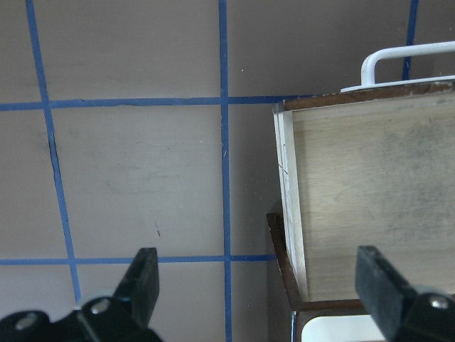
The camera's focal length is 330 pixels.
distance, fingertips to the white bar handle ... 262 millimetres.
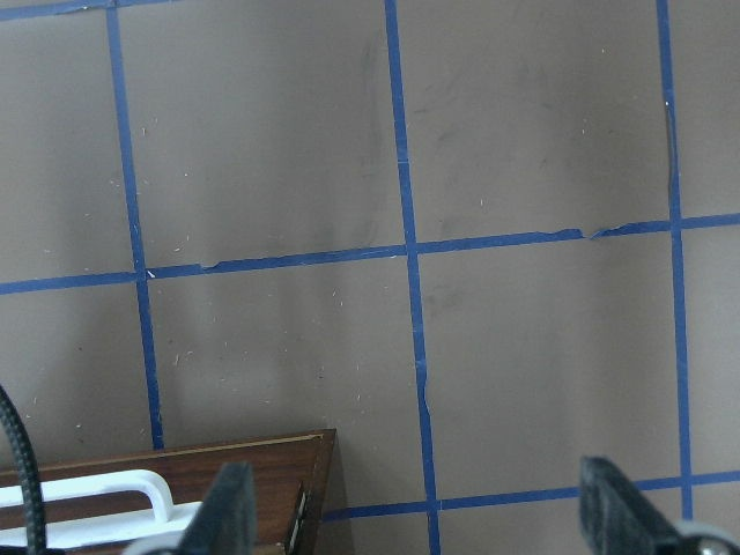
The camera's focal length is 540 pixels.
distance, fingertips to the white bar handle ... 276 millimetres.
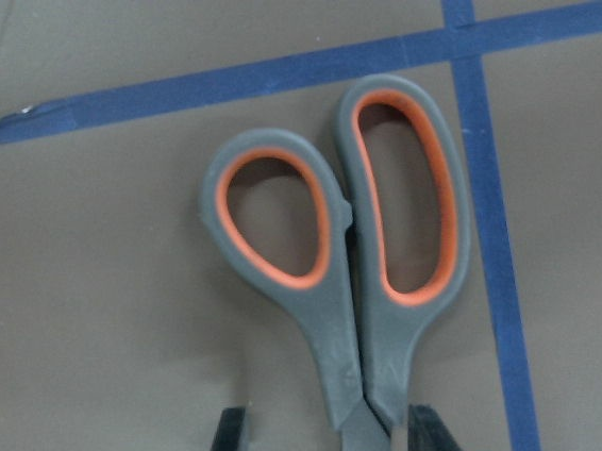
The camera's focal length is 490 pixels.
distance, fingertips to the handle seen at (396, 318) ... 46 millimetres.
